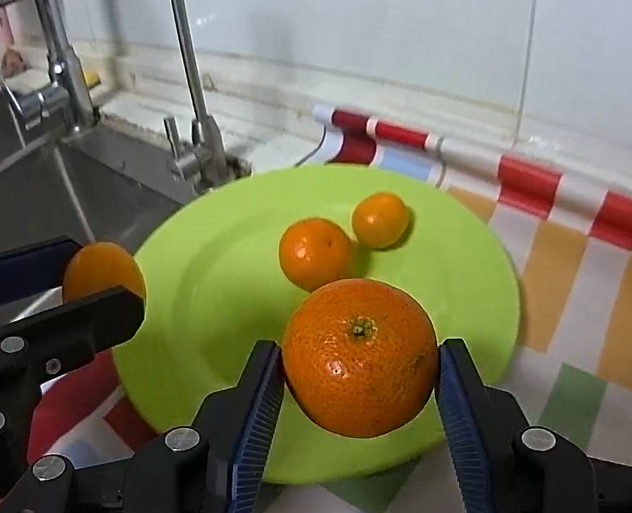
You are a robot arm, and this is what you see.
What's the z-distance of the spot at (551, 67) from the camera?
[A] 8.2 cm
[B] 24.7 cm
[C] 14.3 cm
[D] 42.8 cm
[B] 24.7 cm
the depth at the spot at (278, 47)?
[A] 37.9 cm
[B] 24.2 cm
[A] 37.9 cm
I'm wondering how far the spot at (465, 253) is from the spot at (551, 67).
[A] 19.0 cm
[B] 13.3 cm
[B] 13.3 cm
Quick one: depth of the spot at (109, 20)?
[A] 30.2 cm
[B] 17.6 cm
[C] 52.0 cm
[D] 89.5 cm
[C] 52.0 cm
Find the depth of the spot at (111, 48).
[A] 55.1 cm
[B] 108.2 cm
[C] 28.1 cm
[A] 55.1 cm
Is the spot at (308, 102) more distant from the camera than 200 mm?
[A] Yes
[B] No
[A] Yes
